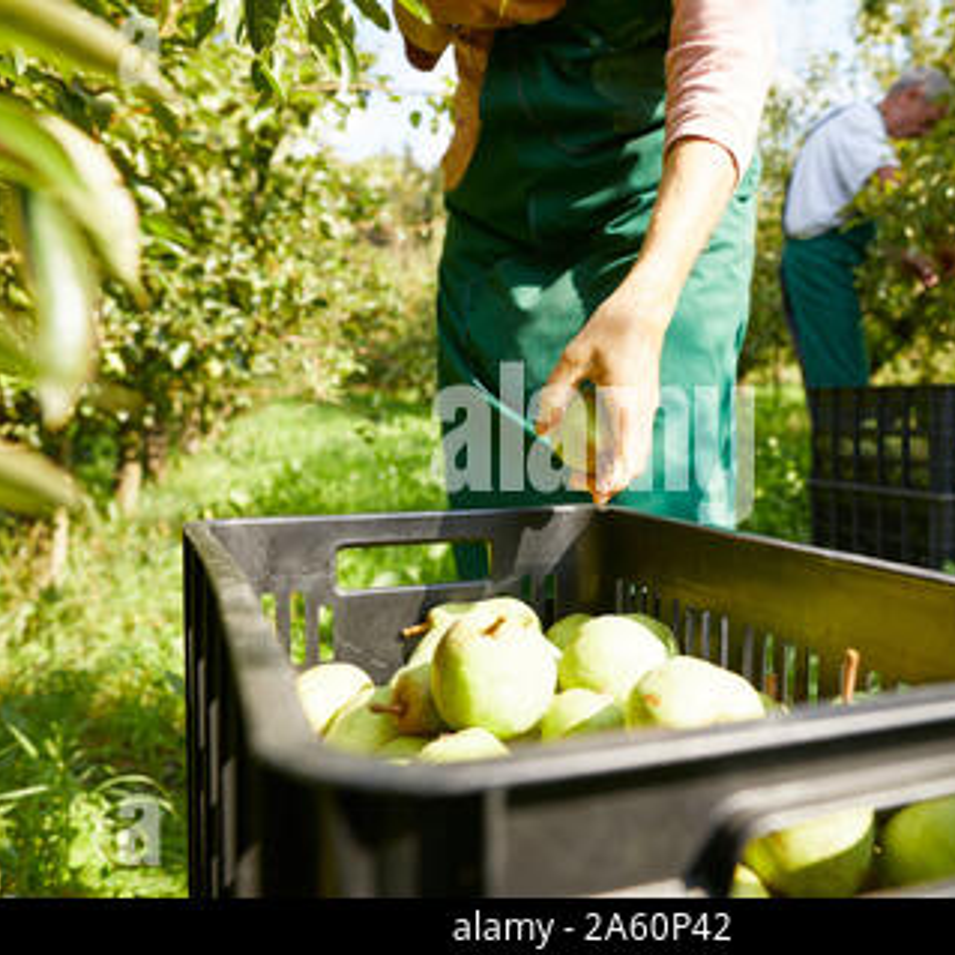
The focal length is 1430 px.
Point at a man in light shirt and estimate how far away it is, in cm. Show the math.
Pixel: (842, 235)
Edge pixels: (806, 384), (908, 70)
Size in pixels = √((908 - 806)² + (384 - 70)²) = 330 px
Physical size ≈ 87.6 cm
Distance from the camera = focal length · physical size / size in pixels = 1430 · 87.6 / 330 = 379.6 cm
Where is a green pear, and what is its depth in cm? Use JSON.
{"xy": [947, 839], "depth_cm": 85.3}
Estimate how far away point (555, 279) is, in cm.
166.5
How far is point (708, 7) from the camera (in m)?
1.329
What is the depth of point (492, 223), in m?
1.719
